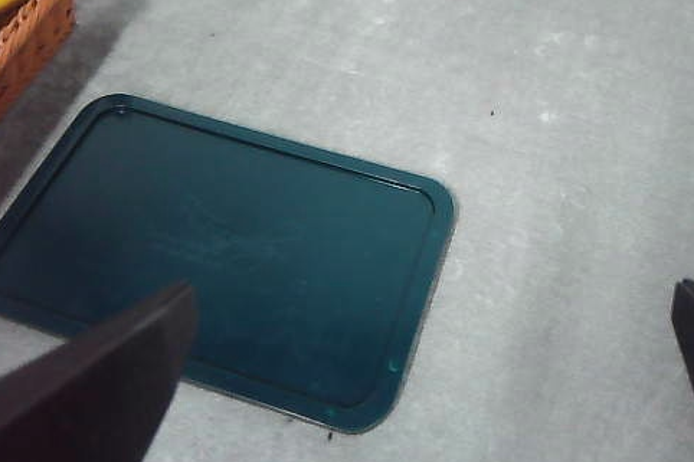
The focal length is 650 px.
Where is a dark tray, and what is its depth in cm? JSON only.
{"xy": [221, 249], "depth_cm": 40.5}
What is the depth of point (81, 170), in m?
0.431
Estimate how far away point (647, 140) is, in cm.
47.0
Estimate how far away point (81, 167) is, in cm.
43.2
